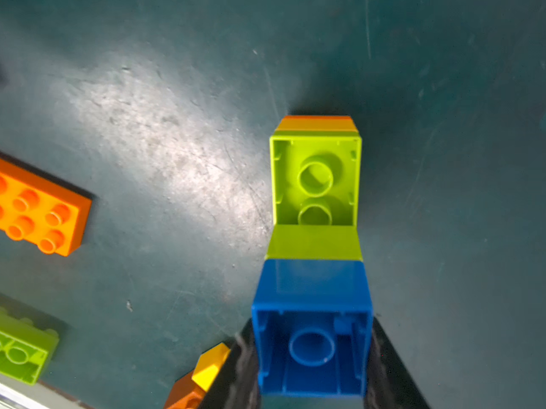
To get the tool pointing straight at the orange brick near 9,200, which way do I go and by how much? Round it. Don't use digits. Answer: Left by six inches, up by zero inches.
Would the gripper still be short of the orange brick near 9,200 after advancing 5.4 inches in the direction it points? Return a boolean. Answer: False
